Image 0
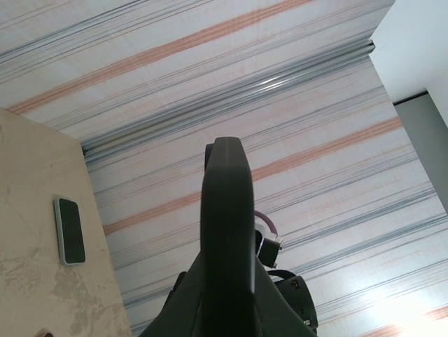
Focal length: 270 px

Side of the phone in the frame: left.
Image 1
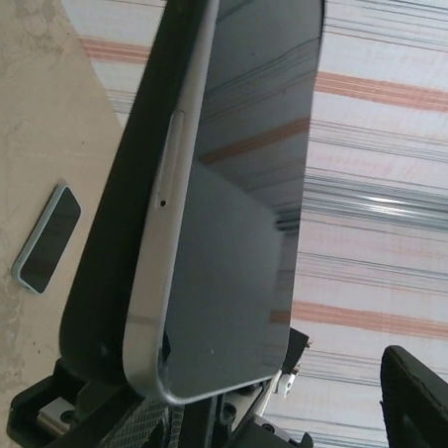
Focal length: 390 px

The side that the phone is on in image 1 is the left.
